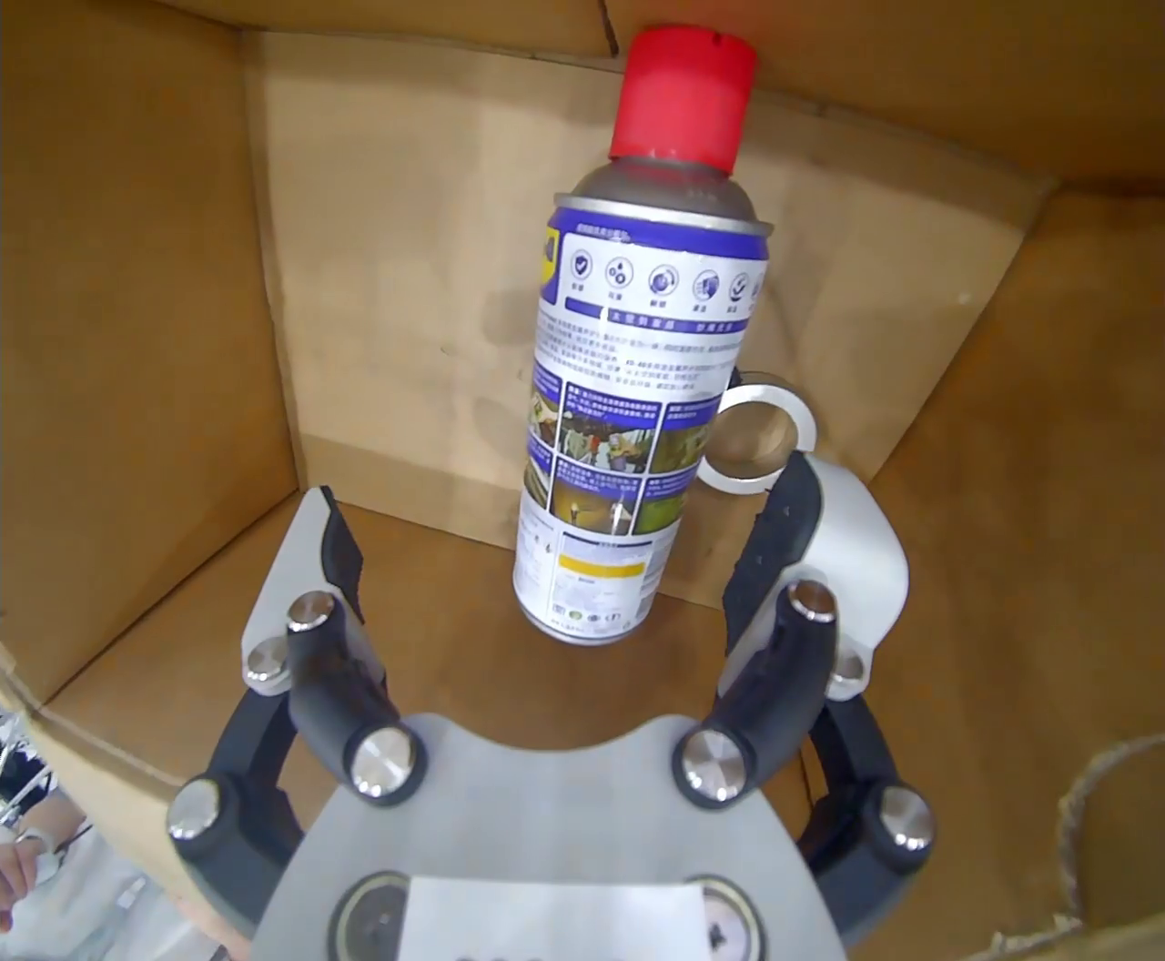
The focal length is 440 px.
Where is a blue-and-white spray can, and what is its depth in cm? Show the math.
Position in the image: (599, 429)
Edges: (538, 309), (735, 364)
Apparent size = sqrt((735 - 538)^2 + (364 - 309)^2) = 205 px
Real size: about 5.9 cm
Depth = focal length * real size / apparent size = 440 * 5.9 / 205 = 12.7 cm
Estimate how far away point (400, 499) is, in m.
0.248
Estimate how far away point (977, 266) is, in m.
0.137
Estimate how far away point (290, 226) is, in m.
0.182
